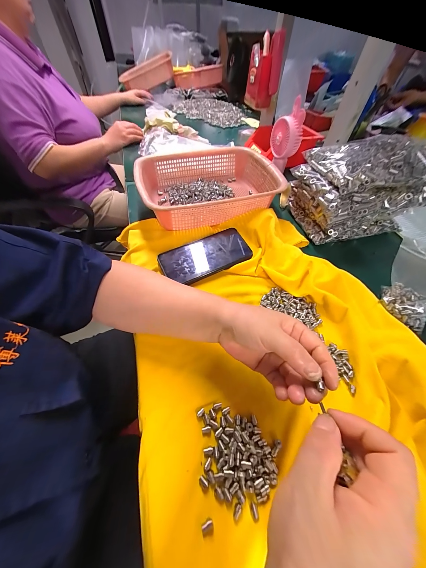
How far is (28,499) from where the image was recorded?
15.6 cm

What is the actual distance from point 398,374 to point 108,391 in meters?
0.49

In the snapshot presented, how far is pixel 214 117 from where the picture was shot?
2.802ft

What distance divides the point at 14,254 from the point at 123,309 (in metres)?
0.11

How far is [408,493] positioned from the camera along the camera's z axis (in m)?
0.10

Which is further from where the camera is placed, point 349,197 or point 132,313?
point 349,197

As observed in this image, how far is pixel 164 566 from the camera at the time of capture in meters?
0.17

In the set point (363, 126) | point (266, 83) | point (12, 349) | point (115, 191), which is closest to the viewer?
point (12, 349)

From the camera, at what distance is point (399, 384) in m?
0.24

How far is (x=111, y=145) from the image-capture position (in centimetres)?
63.6

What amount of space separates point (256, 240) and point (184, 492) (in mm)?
366

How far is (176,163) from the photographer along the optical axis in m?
0.46

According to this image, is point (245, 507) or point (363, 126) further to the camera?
point (363, 126)

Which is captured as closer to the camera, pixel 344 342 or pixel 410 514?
pixel 410 514

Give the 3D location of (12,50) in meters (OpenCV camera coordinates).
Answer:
(-0.534, -0.620, 0.515)

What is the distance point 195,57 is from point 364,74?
1479 mm

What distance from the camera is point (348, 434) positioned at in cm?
12.9

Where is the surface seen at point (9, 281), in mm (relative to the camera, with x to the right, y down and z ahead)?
(-170, -2, 162)

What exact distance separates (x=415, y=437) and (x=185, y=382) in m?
0.26

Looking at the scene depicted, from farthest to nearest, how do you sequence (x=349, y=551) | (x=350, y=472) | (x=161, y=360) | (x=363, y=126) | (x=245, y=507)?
(x=363, y=126)
(x=161, y=360)
(x=245, y=507)
(x=350, y=472)
(x=349, y=551)

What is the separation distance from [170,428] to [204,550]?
3.72 inches

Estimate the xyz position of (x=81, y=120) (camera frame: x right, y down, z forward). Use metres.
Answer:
(-0.469, -0.583, 0.689)

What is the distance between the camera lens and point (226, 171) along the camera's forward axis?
521 mm
